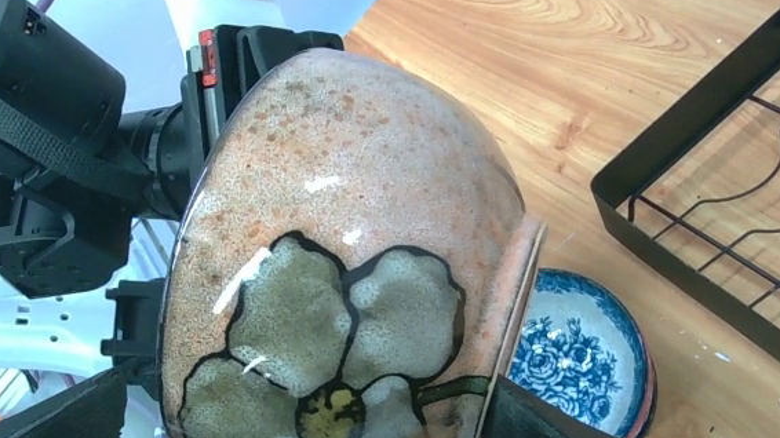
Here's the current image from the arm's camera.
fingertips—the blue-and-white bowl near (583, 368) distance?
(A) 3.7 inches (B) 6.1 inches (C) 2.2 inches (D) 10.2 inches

D

